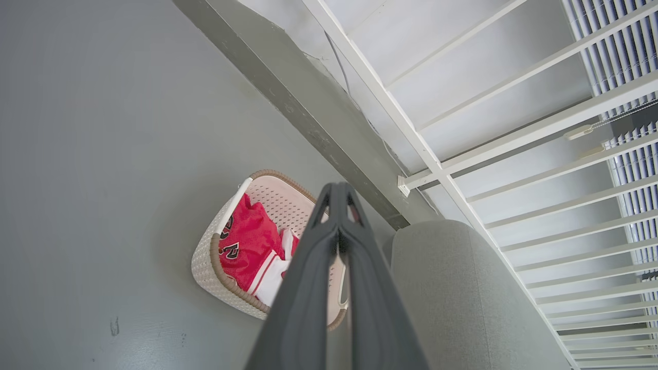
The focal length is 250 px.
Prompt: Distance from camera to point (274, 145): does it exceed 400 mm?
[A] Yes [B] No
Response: [A] Yes

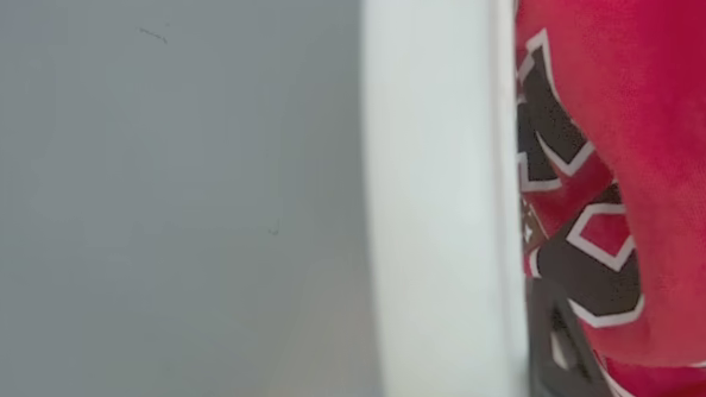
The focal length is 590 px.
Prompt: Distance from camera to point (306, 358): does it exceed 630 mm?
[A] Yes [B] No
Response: [B] No

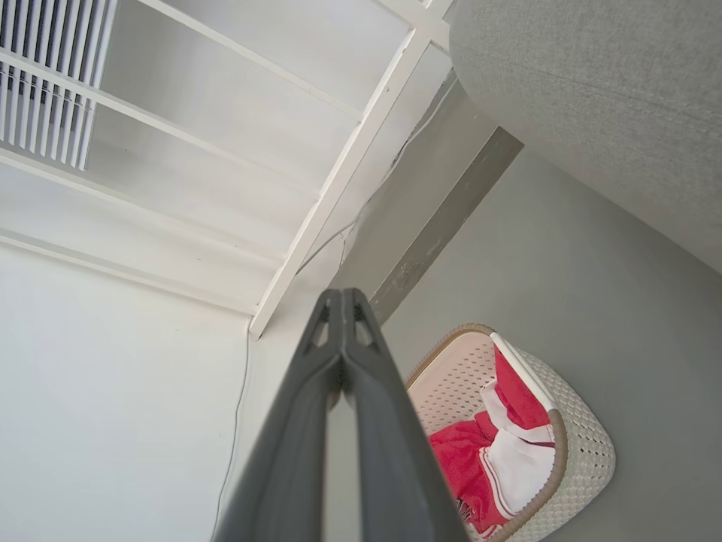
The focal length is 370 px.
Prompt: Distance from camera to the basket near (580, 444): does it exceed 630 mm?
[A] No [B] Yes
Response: [A] No

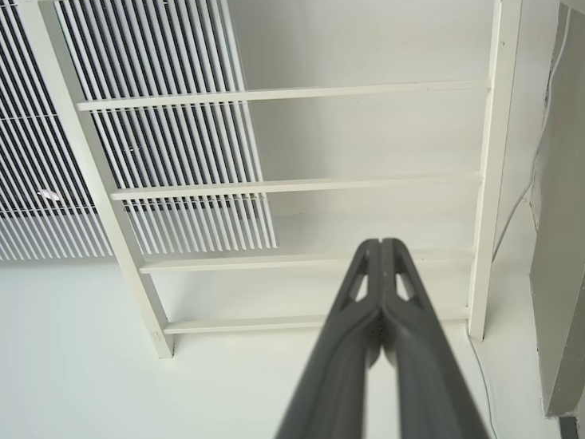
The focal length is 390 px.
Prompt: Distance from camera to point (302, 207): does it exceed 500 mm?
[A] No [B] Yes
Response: [B] Yes

